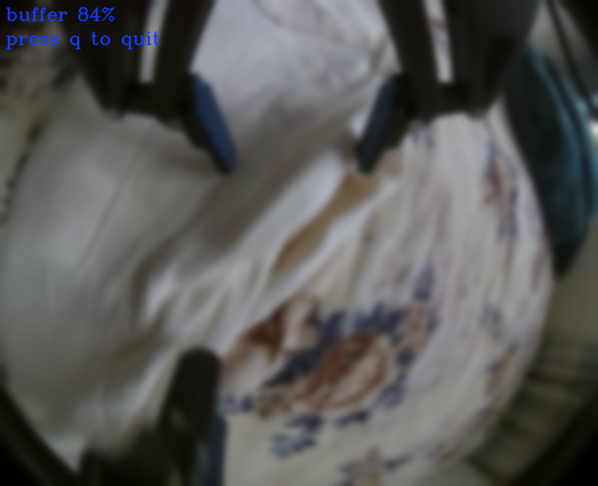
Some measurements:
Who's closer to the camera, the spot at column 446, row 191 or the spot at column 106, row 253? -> the spot at column 106, row 253
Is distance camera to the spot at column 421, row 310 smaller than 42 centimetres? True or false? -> true
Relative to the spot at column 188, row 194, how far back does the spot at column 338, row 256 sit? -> roughly 4.3 centimetres
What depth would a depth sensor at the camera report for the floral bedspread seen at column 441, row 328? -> roughly 24.4 centimetres
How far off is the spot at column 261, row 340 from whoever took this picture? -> roughly 17.1 centimetres
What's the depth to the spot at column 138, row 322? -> roughly 12.3 centimetres
